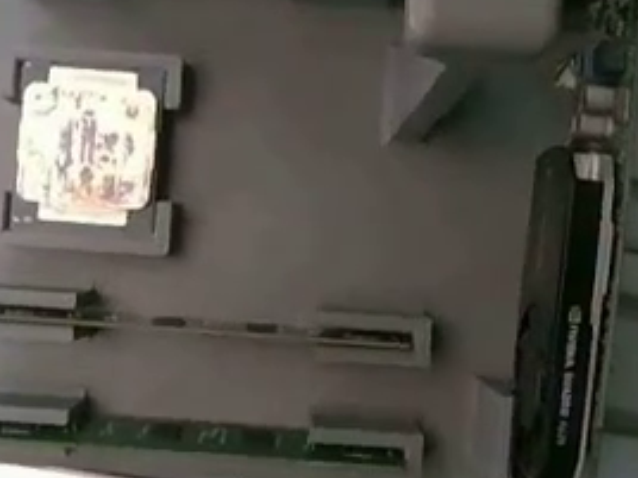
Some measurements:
- How far away does the dark expansion card sit from the point where this was shot? Roughly is fine. If something is missing from the image, reply "missing".
- 10 inches
- Give a pixel on a silver processor chip, and its distance along the optical axis in inches. If something is missing from the image, reply "missing".
- column 84, row 143, 12 inches
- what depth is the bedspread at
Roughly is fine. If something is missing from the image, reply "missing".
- missing
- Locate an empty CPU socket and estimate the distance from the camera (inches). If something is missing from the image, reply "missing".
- missing
